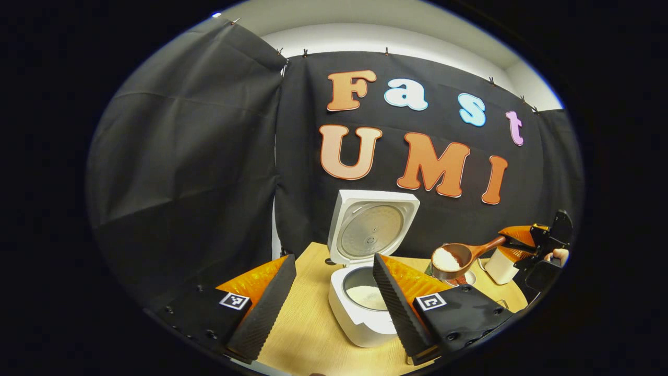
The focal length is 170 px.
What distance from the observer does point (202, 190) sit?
1.611 feet

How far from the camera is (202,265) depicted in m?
0.464

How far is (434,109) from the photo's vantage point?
640 mm

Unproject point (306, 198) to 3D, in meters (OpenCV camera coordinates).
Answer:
(-0.163, 0.055, 0.976)

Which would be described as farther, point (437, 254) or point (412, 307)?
point (437, 254)

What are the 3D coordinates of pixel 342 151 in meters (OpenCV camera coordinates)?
(0.046, -0.225, 0.817)

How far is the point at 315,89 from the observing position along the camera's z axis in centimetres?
80.2

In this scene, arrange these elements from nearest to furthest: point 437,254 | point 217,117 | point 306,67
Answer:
point 437,254 < point 217,117 < point 306,67

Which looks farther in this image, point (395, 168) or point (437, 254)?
point (395, 168)

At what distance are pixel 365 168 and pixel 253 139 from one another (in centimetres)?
58.0

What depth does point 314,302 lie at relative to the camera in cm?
41.9

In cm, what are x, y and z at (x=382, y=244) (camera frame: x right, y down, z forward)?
(14.0, 17.4, 43.6)

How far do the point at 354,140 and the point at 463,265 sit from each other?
0.748 m

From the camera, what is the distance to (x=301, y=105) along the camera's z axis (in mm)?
843

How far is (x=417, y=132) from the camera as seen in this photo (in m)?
0.688

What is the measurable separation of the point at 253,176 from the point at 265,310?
80.3 centimetres

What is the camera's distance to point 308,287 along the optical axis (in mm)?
490

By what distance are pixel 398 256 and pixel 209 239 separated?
93.2 centimetres

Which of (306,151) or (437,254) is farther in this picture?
(306,151)

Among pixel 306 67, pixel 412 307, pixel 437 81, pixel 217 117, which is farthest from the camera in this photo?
pixel 306 67

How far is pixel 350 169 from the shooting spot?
0.822 m

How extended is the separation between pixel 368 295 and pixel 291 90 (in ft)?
3.911

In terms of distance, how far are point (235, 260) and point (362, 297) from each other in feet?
2.052
